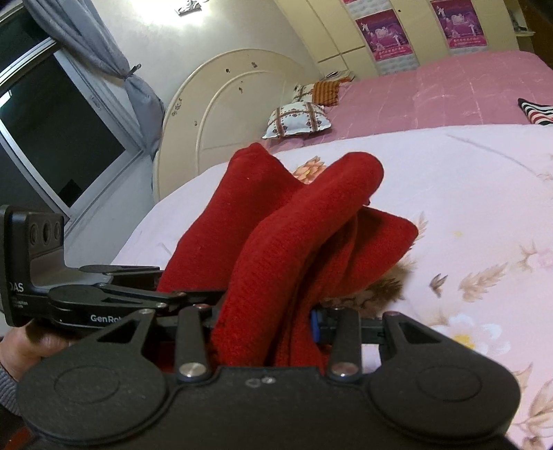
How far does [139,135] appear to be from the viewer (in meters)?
1.152

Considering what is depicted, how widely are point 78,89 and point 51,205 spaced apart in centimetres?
63.7

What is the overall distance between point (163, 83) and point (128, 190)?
64.2 cm

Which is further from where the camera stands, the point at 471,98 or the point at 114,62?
the point at 114,62

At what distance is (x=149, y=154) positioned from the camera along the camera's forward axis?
1230 mm

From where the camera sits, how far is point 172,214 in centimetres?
67.6

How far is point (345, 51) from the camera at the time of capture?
1.982m

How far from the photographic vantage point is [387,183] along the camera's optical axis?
1.062 ft

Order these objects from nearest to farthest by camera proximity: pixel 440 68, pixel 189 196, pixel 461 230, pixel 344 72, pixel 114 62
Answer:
1. pixel 461 230
2. pixel 189 196
3. pixel 114 62
4. pixel 440 68
5. pixel 344 72

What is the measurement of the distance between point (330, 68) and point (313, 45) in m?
0.299

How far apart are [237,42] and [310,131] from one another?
1.031 metres

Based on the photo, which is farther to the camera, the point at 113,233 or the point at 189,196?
the point at 113,233

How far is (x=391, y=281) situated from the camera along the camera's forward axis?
0.758 ft

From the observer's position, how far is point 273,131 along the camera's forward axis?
1.358 metres

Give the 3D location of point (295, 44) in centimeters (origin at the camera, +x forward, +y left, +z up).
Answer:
(201.4, -21.4, 189.2)

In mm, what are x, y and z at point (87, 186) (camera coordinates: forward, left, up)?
(1030, 922, 260)

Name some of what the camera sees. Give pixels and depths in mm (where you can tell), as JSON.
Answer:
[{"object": "cream headboard", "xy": [221, 114], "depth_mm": 1432}, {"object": "red garment", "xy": [294, 249]}, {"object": "grey curtain", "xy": [97, 62], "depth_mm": 839}]

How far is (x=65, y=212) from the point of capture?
0.940m
